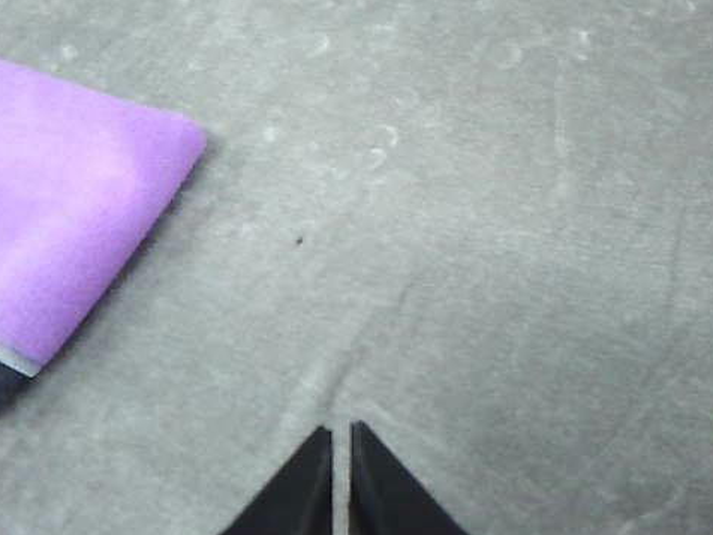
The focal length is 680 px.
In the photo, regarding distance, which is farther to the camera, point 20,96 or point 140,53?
point 140,53

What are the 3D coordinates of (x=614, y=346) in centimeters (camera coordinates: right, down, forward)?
(8.3, 2.5, 21.9)

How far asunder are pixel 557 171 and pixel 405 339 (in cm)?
8.7

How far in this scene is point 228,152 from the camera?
0.286 metres

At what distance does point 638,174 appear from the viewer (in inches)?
9.77

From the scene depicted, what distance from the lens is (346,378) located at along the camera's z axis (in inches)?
8.96

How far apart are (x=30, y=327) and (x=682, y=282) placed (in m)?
0.219

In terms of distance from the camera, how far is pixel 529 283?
23.4 cm

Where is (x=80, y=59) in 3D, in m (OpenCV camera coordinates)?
(-0.134, -0.101, 0.330)

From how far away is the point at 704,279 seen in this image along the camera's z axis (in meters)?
0.225

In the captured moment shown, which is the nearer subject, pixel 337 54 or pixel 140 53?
pixel 337 54

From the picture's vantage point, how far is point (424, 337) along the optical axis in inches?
9.08

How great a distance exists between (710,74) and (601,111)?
1.70 inches

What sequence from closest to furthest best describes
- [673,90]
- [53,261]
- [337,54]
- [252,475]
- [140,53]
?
[252,475] < [53,261] < [673,90] < [337,54] < [140,53]

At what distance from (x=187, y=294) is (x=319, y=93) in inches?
4.12

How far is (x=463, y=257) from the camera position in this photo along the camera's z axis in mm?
243

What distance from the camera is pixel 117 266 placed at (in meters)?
0.253

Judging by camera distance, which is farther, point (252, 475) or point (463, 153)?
point (463, 153)

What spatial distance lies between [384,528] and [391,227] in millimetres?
176

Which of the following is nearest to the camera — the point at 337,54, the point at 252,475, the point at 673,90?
the point at 252,475

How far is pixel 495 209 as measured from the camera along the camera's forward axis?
25.1cm

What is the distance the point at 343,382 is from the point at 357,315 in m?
0.025

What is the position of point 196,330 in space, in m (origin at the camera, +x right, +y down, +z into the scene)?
(-0.058, 0.023, 0.246)
